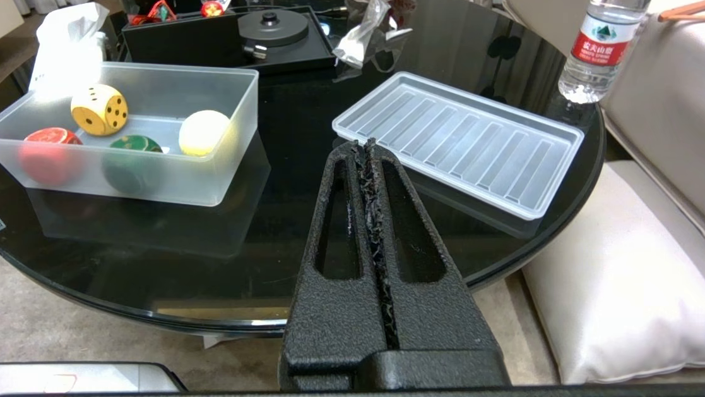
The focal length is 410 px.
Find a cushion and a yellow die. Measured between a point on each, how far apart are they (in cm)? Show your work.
Cushion: pixel (630, 309), depth ≈ 66.0 cm
Yellow die: pixel (100, 111), depth ≈ 49.7 cm
Gap in the image plane ≈ 83.4 cm
Depth gap = 66.0 − 49.7 = 16.3 cm
Distance = √(gap in the image plane² + depth gap²) = √(83.4² + 16.3²) = 85.0 cm
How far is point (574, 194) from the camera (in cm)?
44.8
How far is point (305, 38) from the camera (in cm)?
73.9
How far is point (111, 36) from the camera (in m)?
0.766
